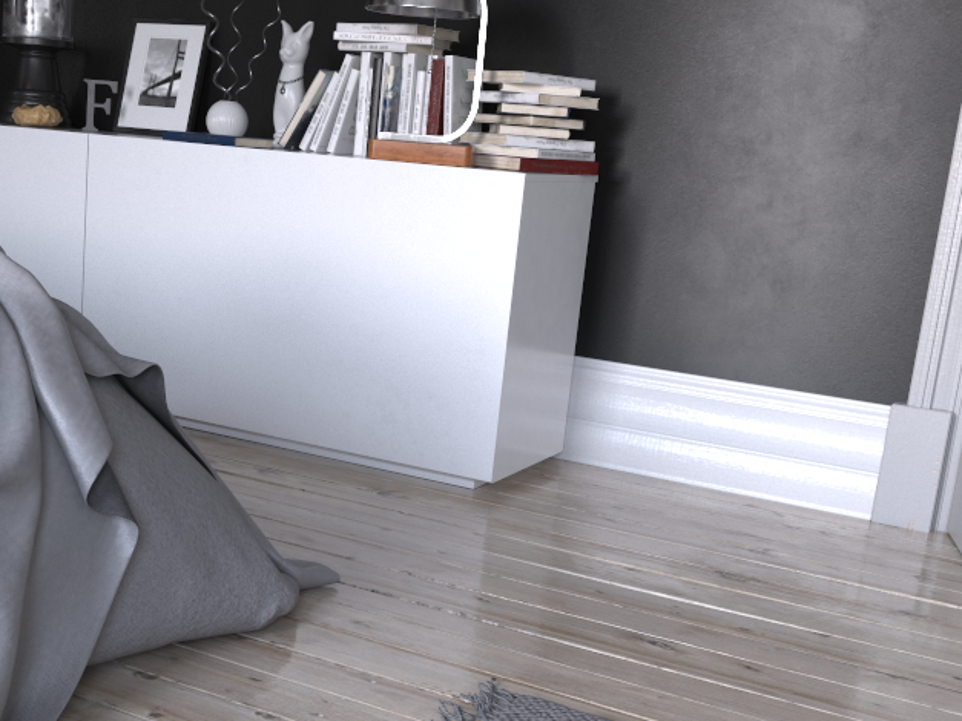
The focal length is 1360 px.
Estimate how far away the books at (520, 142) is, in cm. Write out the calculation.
Opposite edges: (461, 137), (595, 146)
Real size ≈ 39.0 cm
Apparent size = √((595 - 461)² + (146 - 137)²) = 134 px
Distance = focal length · real size / apparent size = 1360 · 39.0 / 134 = 395.8 cm
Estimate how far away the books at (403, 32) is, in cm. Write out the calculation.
Opposite edges: (334, 31), (459, 33)
Real size ≈ 38.2 cm
Apparent size = √((459 - 334)² + (33 - 31)²) = 125 px
Distance = focal length · real size / apparent size = 1360 · 38.2 / 125 = 415.6 cm
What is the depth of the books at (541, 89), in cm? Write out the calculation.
Opposite edges: (500, 86), (582, 92)
Real size ≈ 23.8 cm
Apparent size = √((582 - 500)² + (92 - 86)²) = 82 px
Distance = focal length · real size / apparent size = 1360 · 23.8 / 82 = 394.7 cm
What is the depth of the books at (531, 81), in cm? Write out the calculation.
Opposite edges: (481, 74), (595, 84)
Real size ≈ 33.0 cm
Apparent size = √((595 - 481)² + (84 - 74)²) = 114 px
Distance = focal length · real size / apparent size = 1360 · 33.0 / 114 = 393.7 cm
